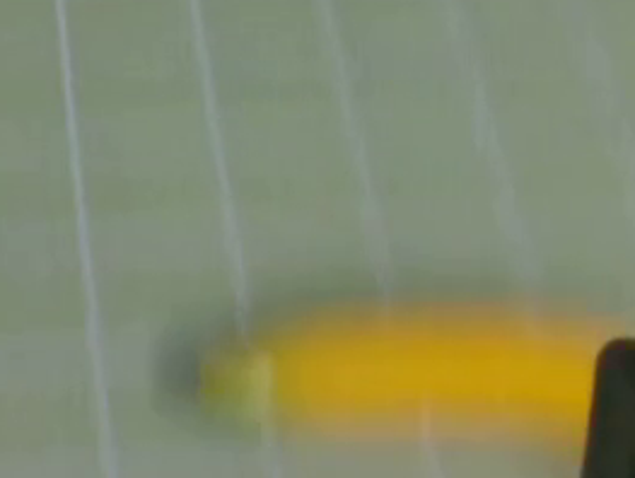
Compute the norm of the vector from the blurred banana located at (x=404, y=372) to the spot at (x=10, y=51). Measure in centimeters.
17.9
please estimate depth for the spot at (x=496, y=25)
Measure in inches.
21.6
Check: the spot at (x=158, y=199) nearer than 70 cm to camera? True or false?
True
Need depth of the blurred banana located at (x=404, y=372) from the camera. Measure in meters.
0.447
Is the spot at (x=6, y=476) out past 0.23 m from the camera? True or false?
True
